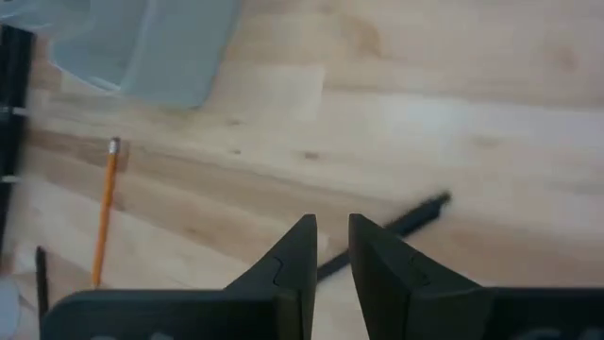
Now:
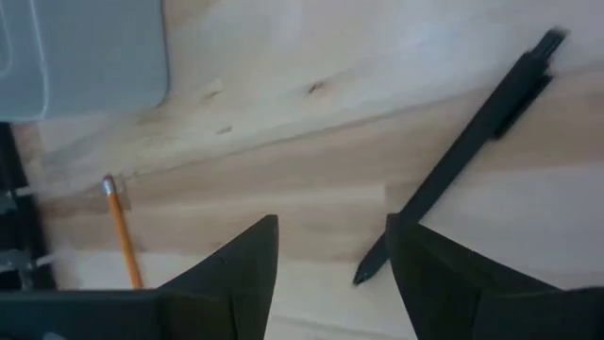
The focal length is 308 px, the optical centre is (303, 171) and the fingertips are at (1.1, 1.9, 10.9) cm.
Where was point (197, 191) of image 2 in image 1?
[192, 184]
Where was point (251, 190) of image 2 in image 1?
[235, 201]
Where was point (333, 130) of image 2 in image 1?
[311, 188]
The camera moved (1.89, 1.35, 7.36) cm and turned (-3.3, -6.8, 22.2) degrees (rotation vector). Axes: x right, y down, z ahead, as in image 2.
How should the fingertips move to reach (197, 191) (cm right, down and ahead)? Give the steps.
Same point in image 1: (192, 184)
Lens distortion: small
Corrected for the turn = (192, 184) rotated by (3.3, 6.8, -22.2) degrees = (240, 199)
Shift in x = 240 - 197 = 43 px
Pixels from centre = 240 - 303 = -63 px
Depth = (focal length * move right - pixels from centre * move ahead) / shift = (308 * 1.89 - (-63) * 7.36) / 43 = (582.12 - (-463.68)) / 43 = 1045.8 / 43 = 24.3 cm
Right of the camera = (x - centre x) * depth / focal length = (197 - 303) * 24.3 / 308 = -8.4 cm
Down from the camera = (y - centre y) * depth / focal length = (191 - 171) * 24.3 / 308 = 1.6 cm
Offset = (right, down, depth) - fingertips = (-8.4, 1.6, 24.3) - (1.1, 1.9, 10.9) = (-9.5, -0.3, 13.4) cm
If I closed now, would that point be between the fingertips? no
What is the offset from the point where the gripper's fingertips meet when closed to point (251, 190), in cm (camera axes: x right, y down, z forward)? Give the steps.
Same point in image 1: (235, 201)
Lens distortion: small
Corrected for the turn = (235, 201) rotated by (3.3, 6.8, -22.2) degrees = (284, 199)
Shift in x = 284 - 251 = 33 px
Pixels from centre = 284 - 303 = -19 px
Depth = (focal length * move right - pixels from centre * move ahead) / shift = (308 * 1.89 - (-19) * 7.36) / 33 = (582.12 - (-139.84)) / 33 = 721.96 / 33 = 21.9 cm
Right of the camera = (x - centre x) * depth / focal length = (251 - 303) * 21.9 / 308 = -3.7 cm
Down from the camera = (y - centre y) * depth / focal length = (190 - 171) * 21.9 / 308 = 1.4 cm
Offset = (right, down, depth) - fingertips = (-3.7, 1.4, 21.9) - (1.1, 1.9, 10.9) = (-4.8, -0.5, 11.0) cm
If I closed now, would that point be between the fingertips? no
